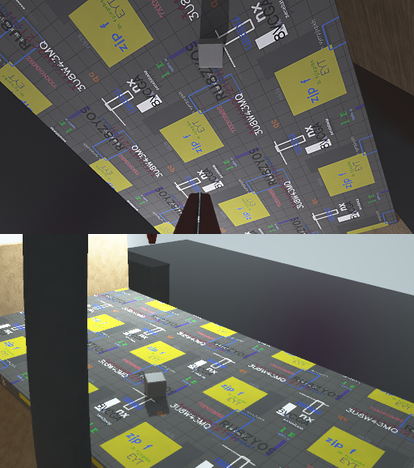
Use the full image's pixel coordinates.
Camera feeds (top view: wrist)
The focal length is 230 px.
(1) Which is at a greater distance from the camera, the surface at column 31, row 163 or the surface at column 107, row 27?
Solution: surface at column 31, row 163
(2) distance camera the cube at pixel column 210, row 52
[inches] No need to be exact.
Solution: 13
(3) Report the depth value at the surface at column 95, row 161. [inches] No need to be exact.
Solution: 20
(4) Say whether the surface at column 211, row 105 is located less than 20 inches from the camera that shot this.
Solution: Yes
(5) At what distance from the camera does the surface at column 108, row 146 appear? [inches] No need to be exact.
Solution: 19
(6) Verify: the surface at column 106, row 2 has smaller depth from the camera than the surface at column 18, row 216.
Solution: Yes
